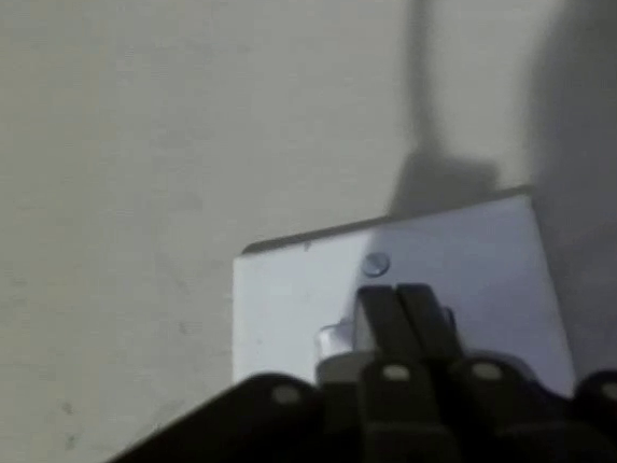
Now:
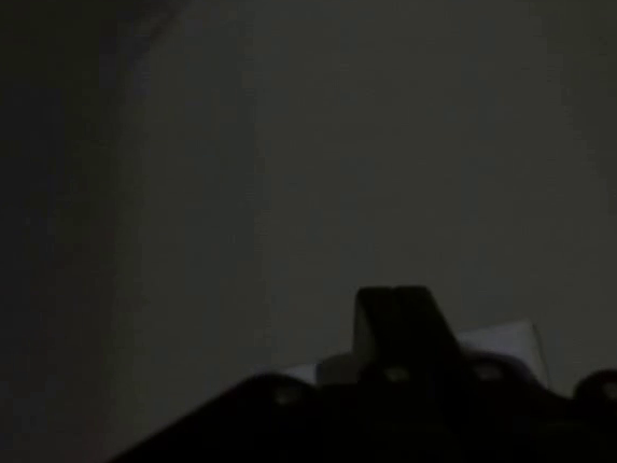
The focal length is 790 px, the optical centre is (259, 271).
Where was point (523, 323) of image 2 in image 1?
[522, 201]
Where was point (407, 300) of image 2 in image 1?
on the gripper
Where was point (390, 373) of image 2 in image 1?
on the gripper
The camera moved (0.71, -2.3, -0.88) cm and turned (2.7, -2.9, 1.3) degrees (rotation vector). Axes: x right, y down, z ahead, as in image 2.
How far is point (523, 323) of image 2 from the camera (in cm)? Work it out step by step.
Match in image 1: (522, 201)
Lens distortion: small
With the camera's turn undone = (522, 201) rotated by (-2.7, 2.9, -1.3) degrees = (565, 231)
Parallax in y = 231 − 323 = -92 px
Pixels from centre = 231 − 271 = -40 px
Depth = (focal length × move down − pixels from centre × move ahead) / parallax = (790 × (-2.3) − (-40) × (-0.88)) / (-92) = (-1817 − 35.2) / (-92) = -1852.2 / (-92) = 20.1 cm
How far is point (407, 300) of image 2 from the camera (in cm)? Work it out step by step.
Match in image 1: it moves with the camera, so can't triangulate
Estimated depth ≈ 16.0 cm
